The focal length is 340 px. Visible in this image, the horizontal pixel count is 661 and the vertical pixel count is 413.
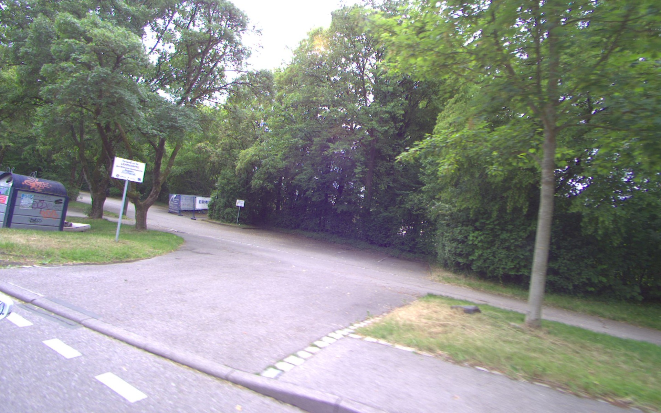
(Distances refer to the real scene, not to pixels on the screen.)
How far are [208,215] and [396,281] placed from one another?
98.1ft

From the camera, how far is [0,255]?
6.16m

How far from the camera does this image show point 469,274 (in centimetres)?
1319

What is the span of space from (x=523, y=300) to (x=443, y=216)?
19.2ft

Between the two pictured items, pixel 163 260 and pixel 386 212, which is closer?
pixel 163 260

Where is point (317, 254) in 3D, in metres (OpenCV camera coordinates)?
(-0.71, 1.78, 16.41)

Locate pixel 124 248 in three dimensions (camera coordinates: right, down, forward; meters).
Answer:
(-4.92, 0.75, 8.04)

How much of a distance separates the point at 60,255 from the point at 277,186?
24282mm

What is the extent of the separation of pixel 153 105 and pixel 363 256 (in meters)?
11.8

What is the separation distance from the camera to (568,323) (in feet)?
25.1

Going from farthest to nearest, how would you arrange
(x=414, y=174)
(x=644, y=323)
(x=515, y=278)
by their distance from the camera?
(x=414, y=174)
(x=515, y=278)
(x=644, y=323)

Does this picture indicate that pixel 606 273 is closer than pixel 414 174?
Yes

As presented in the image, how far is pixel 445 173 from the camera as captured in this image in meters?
9.21

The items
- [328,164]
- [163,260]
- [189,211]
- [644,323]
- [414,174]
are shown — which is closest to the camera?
[163,260]

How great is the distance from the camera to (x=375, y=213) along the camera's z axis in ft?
74.7

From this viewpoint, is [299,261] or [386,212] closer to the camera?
[299,261]

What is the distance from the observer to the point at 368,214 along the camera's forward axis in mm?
23556

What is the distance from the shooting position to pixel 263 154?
1054 inches

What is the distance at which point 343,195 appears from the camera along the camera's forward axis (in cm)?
2435

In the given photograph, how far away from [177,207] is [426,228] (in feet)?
81.2

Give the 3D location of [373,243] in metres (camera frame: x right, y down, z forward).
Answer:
(2.86, 1.84, 23.25)

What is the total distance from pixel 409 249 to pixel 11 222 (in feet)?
59.1

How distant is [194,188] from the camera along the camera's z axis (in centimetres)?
3830
